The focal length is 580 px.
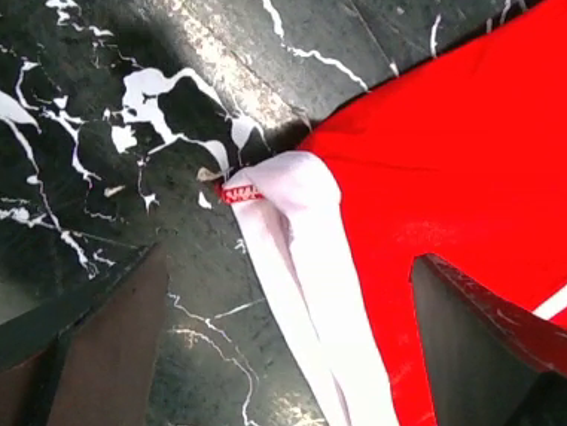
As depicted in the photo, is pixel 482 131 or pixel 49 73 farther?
pixel 482 131

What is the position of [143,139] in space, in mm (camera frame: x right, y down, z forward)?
(-39, -21, 162)

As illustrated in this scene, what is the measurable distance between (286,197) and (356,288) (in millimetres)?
57

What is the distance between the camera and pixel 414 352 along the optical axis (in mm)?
227

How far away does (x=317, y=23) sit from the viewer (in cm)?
16.7

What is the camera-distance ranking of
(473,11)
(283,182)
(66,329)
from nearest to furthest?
(66,329), (283,182), (473,11)

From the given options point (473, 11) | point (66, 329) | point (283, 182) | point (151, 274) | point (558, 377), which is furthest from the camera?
point (473, 11)

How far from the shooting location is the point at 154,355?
0.444 feet

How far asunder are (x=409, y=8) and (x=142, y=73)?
8.3cm

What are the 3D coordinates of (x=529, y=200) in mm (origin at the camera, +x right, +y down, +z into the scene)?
(91, -5, 212)

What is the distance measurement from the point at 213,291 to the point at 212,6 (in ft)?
0.288

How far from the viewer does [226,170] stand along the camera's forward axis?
6.86 inches

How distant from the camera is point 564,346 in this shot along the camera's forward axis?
8.5cm

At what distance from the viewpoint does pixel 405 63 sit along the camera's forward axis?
0.182 metres

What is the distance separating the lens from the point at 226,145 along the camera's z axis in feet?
0.561

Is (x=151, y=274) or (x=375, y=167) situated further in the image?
(x=375, y=167)

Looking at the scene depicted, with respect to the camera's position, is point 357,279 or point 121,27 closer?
point 121,27

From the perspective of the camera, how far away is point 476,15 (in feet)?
0.605

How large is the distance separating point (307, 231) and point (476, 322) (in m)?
0.087

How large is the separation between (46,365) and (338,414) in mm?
169

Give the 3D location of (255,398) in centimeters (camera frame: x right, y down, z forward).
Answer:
(-1.0, 6.7, 21.2)

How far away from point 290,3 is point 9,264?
0.107 metres

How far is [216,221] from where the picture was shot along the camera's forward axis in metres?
0.179
